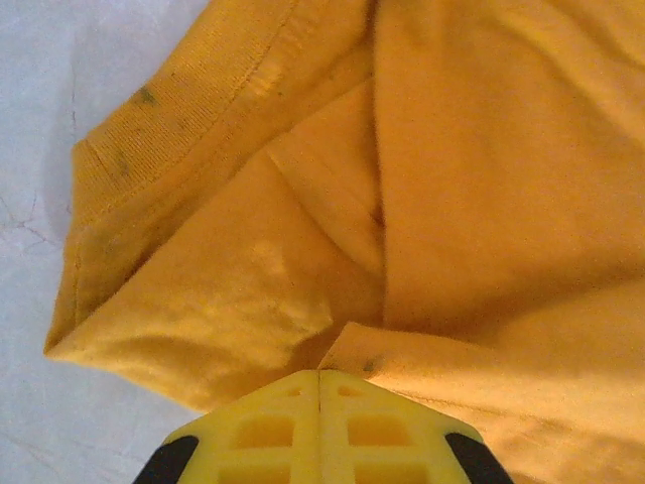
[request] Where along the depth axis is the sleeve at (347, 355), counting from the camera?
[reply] Somewhere near 10.0 cm.
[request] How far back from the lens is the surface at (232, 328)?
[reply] 10.2 cm from the camera.
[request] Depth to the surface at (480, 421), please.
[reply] Its depth is about 11.8 cm.
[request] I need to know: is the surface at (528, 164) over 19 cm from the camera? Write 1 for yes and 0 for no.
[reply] 0
